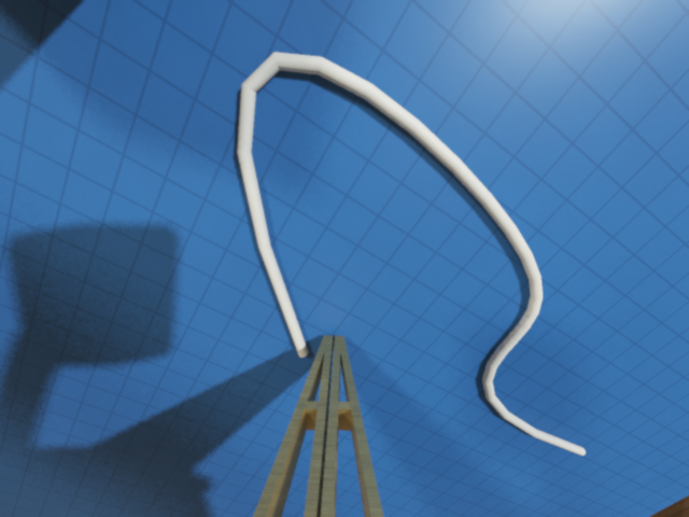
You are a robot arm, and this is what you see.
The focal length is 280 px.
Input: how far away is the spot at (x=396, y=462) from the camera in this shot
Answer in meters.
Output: 0.131 m
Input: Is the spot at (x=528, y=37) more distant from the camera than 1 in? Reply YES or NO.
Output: YES
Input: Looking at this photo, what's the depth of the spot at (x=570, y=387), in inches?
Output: 4.5 in
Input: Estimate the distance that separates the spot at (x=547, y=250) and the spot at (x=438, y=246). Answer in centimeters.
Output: 3.6 cm
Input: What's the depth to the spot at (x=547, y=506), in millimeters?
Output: 151 mm
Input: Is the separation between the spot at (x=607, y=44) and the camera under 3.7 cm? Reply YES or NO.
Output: NO
